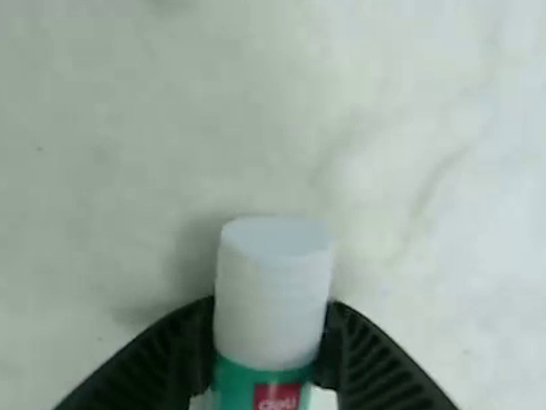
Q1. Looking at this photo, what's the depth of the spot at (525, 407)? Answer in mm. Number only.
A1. 143

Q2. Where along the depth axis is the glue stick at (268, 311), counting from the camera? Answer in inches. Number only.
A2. 4.3

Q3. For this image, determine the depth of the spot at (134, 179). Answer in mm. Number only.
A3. 124

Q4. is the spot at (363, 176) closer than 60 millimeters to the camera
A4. Nope.

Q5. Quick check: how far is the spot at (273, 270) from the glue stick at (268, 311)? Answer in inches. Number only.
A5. 0.3

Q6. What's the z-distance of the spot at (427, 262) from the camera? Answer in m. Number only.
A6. 0.131

